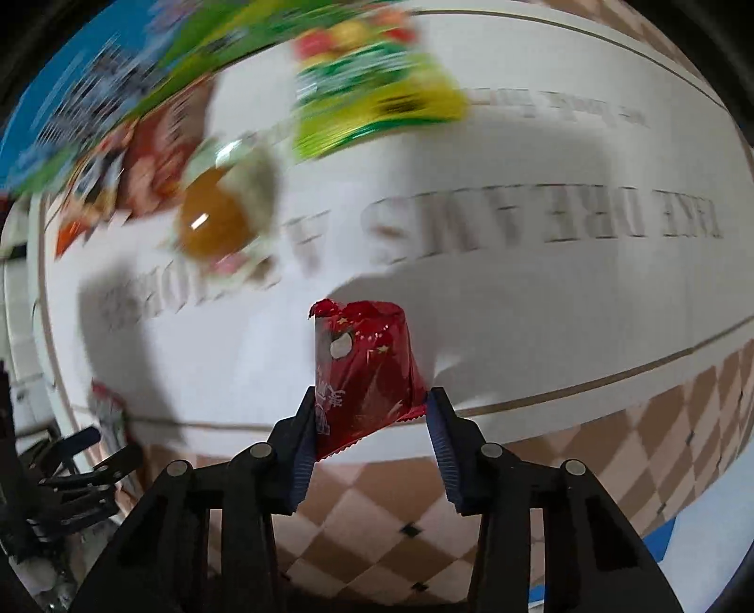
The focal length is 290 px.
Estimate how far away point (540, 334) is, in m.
0.12
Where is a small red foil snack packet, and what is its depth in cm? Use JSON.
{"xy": [370, 386], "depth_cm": 9.9}
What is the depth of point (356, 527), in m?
0.15
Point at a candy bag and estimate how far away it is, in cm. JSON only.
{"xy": [365, 79], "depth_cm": 9.6}
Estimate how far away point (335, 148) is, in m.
0.11
